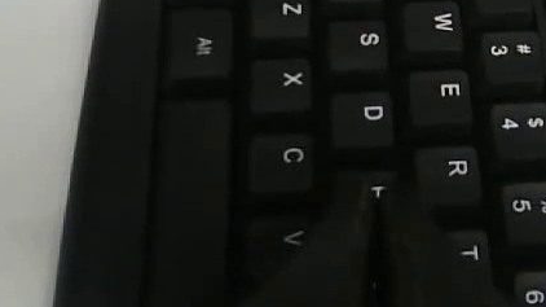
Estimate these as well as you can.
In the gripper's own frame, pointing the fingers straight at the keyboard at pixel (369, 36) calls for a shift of 0.1 centimetres to the left and 2.9 centimetres up.
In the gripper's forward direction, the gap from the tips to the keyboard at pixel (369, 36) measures 5.1 centimetres.
